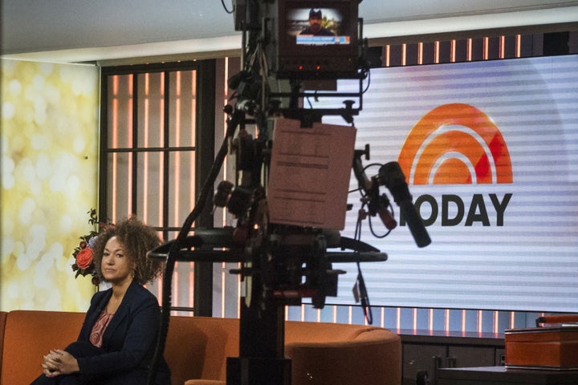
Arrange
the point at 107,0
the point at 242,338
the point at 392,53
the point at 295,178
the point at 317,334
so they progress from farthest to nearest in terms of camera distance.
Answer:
1. the point at 392,53
2. the point at 107,0
3. the point at 317,334
4. the point at 242,338
5. the point at 295,178

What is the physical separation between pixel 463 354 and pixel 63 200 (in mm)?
3495

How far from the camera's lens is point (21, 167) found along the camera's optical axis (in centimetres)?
1078

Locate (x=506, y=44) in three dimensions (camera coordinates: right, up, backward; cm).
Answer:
(130, 89, -1041)

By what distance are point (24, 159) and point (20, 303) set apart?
90 centimetres

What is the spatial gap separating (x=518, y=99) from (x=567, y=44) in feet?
1.84

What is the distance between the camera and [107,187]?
469 inches

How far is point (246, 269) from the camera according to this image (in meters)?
3.19

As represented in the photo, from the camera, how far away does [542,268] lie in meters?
9.39

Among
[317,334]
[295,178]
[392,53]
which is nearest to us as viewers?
[295,178]

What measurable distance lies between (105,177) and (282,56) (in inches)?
344

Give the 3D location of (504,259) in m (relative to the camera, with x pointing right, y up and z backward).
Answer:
(1.18, -0.37, -9.56)

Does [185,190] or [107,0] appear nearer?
[107,0]

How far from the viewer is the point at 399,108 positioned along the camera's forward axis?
10.1 meters

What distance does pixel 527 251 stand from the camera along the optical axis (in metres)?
9.48

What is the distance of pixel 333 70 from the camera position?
3.23m

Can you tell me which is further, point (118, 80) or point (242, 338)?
point (118, 80)

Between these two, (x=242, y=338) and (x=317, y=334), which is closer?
(x=242, y=338)

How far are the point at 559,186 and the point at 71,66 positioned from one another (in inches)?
143

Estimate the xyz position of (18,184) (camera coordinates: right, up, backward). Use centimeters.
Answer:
(-167, 5, -1073)

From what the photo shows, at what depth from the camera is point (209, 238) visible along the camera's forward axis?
11.2 ft

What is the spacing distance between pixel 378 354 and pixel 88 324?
176 centimetres

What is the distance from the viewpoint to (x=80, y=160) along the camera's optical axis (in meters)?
11.6
